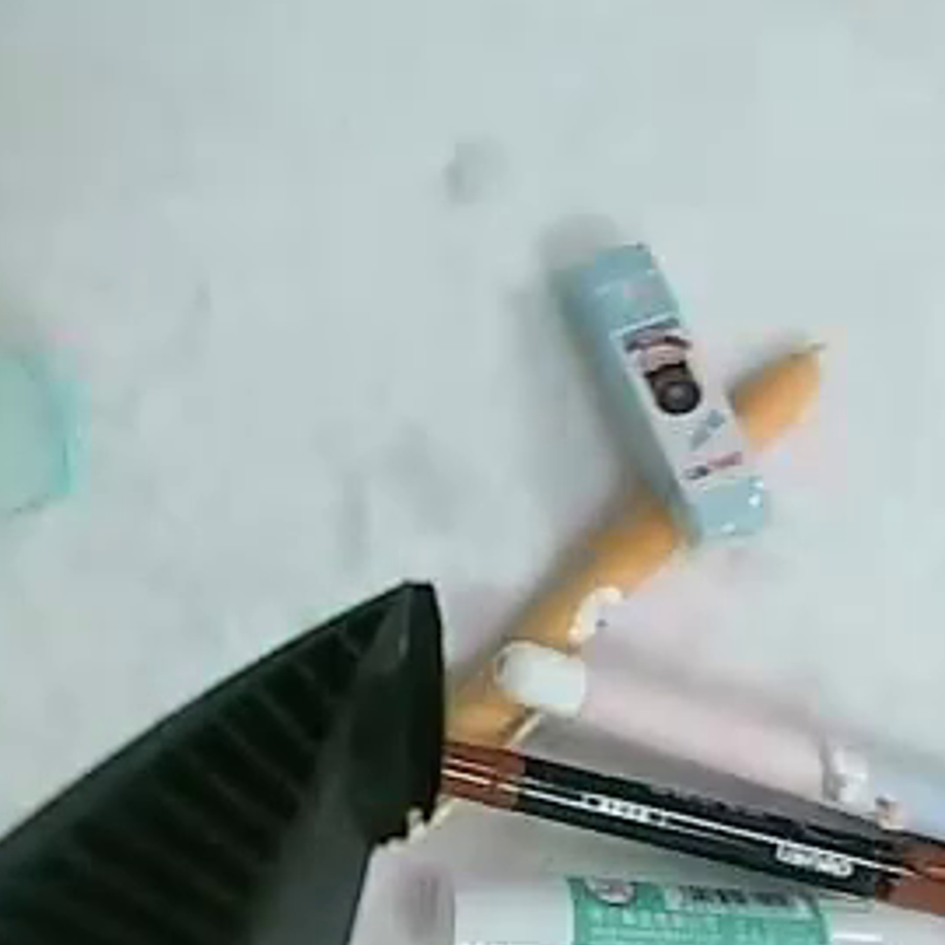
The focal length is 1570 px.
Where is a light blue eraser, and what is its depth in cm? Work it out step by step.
Location: (673, 414)
Opposite edges: (593, 261), (737, 533)
Apparent size = √((737 - 593)² + (533 - 261)²) = 308 px
Physical size ≈ 5.7 cm
Distance = focal length × physical size / apparent size = 1570 × 5.7 / 308 = 29.1 cm
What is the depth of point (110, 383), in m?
0.288
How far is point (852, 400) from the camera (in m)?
0.321
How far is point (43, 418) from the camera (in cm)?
28.4
